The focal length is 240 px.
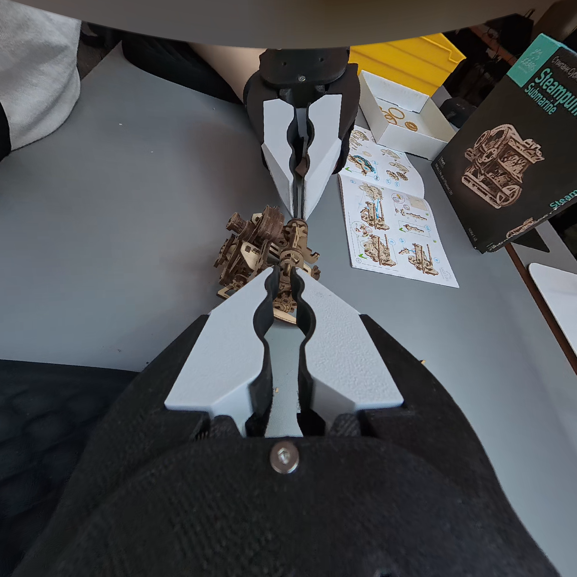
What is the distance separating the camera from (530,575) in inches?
1.54

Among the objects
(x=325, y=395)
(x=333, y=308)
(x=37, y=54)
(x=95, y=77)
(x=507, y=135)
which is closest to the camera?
(x=325, y=395)

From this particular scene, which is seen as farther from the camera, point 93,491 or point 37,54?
point 37,54

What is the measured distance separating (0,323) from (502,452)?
370 mm

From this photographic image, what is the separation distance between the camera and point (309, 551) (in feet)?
0.128

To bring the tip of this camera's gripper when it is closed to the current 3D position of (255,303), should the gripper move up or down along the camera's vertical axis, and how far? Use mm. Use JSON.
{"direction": "down", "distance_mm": 20}

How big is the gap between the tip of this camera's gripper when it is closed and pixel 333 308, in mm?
62

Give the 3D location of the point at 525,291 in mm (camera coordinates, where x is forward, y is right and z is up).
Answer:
(324, 317, -3)

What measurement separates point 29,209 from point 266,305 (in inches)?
8.24

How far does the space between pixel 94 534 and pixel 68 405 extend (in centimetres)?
11.2

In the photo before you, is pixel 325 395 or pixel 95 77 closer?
pixel 325 395

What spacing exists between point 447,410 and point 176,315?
166 mm

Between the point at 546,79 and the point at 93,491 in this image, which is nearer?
the point at 93,491

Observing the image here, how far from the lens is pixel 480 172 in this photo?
33.9 cm

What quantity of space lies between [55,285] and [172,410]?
16.2cm

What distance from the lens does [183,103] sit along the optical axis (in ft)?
0.980

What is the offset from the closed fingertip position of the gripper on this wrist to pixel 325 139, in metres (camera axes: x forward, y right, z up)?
(0.027, 0.029, 0.098)

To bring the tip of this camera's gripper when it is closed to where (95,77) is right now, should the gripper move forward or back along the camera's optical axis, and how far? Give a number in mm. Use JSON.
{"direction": "forward", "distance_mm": 119}

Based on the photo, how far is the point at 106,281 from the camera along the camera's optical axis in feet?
0.565

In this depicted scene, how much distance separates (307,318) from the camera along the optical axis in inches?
3.89

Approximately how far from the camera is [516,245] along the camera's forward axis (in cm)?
37.8

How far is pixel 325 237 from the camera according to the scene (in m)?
0.260

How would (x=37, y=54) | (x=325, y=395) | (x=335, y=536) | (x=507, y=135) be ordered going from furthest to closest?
1. (x=507, y=135)
2. (x=37, y=54)
3. (x=325, y=395)
4. (x=335, y=536)

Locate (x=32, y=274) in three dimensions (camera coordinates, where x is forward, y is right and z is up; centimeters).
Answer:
(16.0, -16.9, 0.9)

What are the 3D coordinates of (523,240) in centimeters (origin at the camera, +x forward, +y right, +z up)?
(39.3, 38.1, 7.7)

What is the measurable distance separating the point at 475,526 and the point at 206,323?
85 millimetres

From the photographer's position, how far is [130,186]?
0.216 metres
